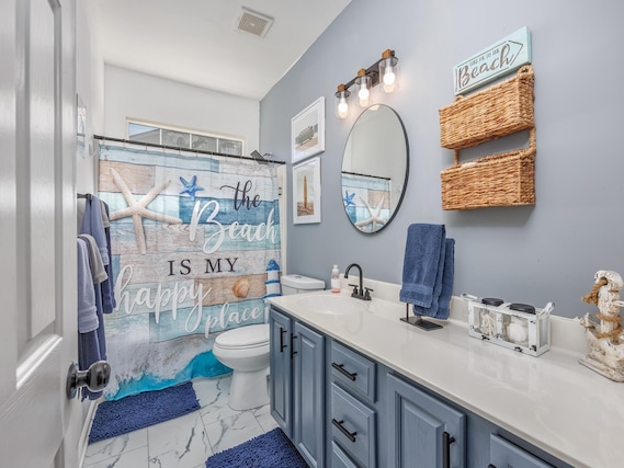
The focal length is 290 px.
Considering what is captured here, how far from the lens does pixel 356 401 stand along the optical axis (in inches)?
41.8

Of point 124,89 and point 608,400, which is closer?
point 608,400

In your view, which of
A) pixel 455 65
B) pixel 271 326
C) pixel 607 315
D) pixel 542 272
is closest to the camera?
pixel 607 315

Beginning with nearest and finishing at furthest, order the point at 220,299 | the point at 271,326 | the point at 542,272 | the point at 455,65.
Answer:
1. the point at 542,272
2. the point at 455,65
3. the point at 271,326
4. the point at 220,299

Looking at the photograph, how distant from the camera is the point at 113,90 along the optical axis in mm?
2529

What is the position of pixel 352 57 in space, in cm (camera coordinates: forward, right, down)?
(188, 26, -114)

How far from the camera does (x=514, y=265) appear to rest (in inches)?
43.4

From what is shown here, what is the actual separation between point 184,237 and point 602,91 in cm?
236

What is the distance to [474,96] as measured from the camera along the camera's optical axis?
1139 mm

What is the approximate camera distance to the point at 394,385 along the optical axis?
899 mm

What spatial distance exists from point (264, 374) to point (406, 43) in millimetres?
2209

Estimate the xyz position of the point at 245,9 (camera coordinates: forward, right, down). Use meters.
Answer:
(1.92, -0.45, -1.49)

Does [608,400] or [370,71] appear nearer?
[608,400]

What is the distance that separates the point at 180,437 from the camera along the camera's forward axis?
169 centimetres

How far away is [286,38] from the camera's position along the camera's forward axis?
7.28ft

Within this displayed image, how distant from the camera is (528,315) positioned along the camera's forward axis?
946 mm

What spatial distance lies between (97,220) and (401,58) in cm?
183

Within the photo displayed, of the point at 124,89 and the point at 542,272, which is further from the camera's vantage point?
the point at 124,89

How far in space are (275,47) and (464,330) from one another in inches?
93.4

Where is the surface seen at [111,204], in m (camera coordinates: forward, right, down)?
(2.00, -1.39, -0.21)

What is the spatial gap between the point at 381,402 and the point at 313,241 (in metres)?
1.45

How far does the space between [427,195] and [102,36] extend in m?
2.63

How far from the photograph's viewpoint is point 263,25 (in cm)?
208
